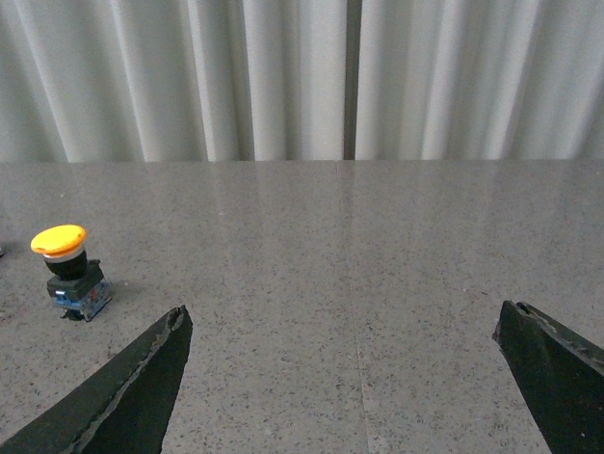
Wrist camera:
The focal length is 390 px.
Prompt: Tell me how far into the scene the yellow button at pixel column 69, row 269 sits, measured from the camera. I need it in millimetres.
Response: 307 millimetres.

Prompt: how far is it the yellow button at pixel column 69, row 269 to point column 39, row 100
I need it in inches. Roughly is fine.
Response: 21 inches.

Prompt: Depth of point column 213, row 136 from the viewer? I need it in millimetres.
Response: 675 millimetres.

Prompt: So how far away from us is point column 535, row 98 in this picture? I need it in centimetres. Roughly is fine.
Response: 65 centimetres.

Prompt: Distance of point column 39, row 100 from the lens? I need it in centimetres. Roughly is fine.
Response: 68 centimetres.

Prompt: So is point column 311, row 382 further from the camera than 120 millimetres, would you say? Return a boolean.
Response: True

